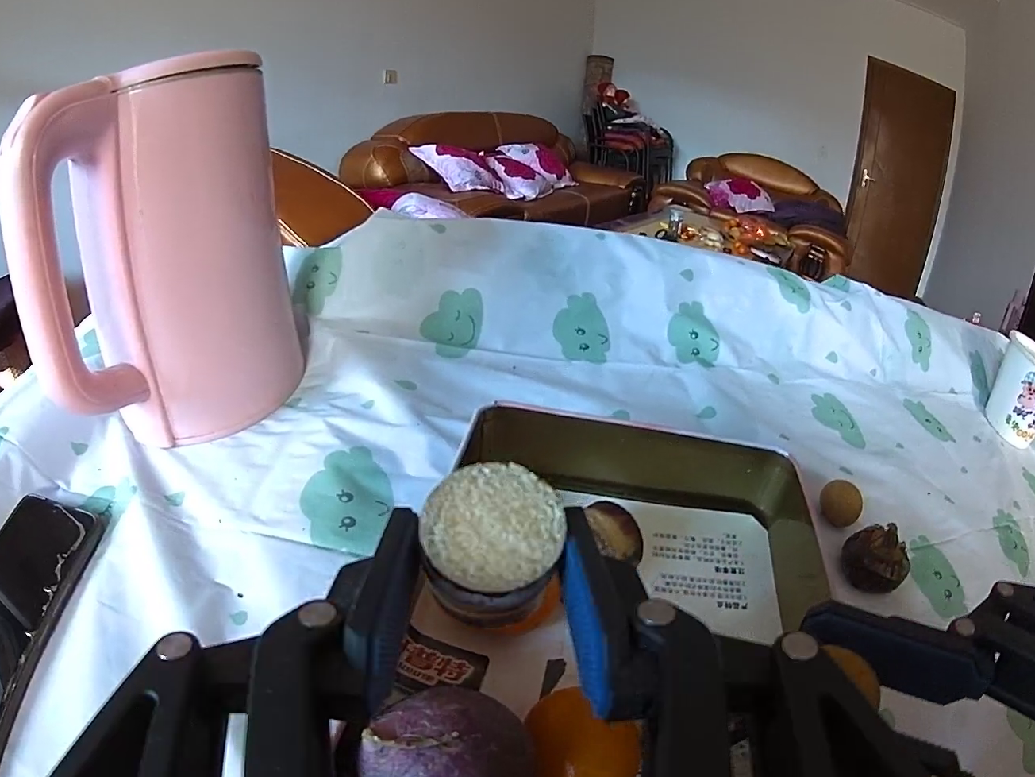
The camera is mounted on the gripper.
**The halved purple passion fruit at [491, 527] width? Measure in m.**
0.032

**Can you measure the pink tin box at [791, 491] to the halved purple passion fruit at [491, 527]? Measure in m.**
0.157

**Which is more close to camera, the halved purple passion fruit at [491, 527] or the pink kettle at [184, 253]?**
halved purple passion fruit

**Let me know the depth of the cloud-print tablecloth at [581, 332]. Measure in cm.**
36.1

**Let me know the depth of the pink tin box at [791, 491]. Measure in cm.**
18.4

